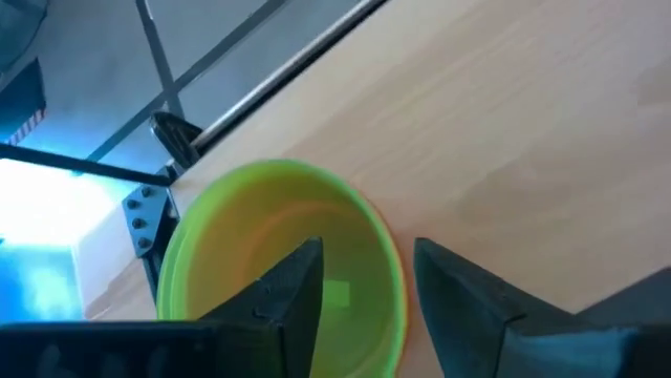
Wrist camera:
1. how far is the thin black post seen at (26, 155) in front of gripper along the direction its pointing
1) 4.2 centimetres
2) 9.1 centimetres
2
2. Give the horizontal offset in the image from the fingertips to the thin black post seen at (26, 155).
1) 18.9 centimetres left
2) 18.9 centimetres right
1
